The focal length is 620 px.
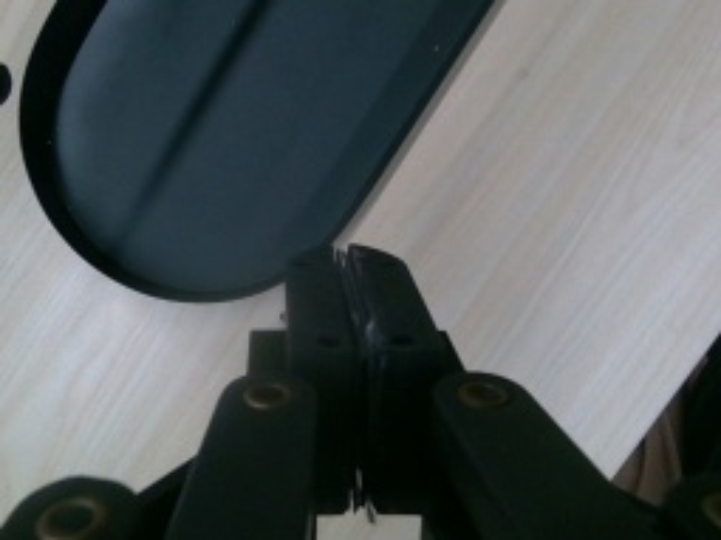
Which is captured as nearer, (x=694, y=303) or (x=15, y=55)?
(x=15, y=55)

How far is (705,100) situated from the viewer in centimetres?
30.9

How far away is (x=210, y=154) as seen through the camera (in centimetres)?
27.8

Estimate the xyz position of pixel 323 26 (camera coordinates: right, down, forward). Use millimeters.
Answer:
(-17, -111, 279)

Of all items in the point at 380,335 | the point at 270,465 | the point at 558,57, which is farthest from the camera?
the point at 558,57

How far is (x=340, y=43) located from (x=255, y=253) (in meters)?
0.104

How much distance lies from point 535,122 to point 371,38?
0.285 feet

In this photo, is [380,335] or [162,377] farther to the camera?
[162,377]

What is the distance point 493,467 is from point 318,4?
25.9 centimetres

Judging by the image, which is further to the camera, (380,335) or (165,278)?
(165,278)

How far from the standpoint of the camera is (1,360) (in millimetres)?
275

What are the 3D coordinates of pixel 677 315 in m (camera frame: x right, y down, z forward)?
(0.150, 0.022, 0.316)

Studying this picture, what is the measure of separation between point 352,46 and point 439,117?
52mm

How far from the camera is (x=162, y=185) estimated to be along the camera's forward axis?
0.276 m

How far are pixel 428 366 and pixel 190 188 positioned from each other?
0.221 meters

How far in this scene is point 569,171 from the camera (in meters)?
0.304

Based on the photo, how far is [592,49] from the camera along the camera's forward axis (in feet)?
0.983

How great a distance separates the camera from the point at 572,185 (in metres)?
0.304

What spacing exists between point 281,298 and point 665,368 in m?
0.189

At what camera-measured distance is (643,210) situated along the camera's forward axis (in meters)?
0.310

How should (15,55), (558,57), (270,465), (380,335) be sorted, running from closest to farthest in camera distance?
(270,465)
(380,335)
(15,55)
(558,57)

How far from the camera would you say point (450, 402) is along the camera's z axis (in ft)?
0.240

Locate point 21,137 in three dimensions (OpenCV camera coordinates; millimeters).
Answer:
(-143, -56, 242)
